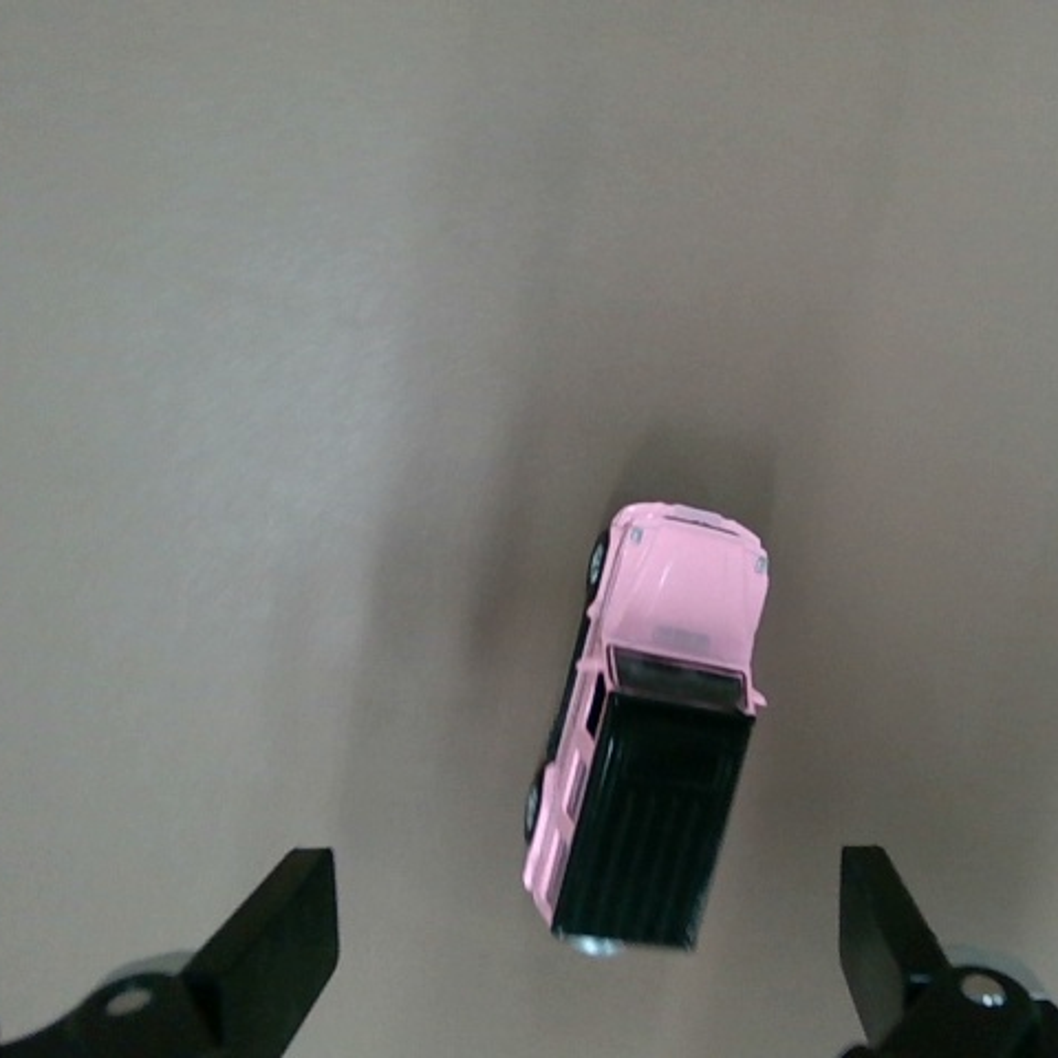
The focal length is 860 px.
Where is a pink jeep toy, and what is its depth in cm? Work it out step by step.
Position in the image: (633, 783)
Edges: (592, 954), (707, 514)
Size in pixels = sqrt((707 - 592)^2 + (954 - 514)^2) = 455 px
Actual size: about 13.2 cm
Depth = focal length * actual size / size in pixels = 860 * 13.2 / 455 = 24.9 cm
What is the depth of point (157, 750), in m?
0.250
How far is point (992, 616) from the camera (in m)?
0.307
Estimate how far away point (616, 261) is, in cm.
26.4
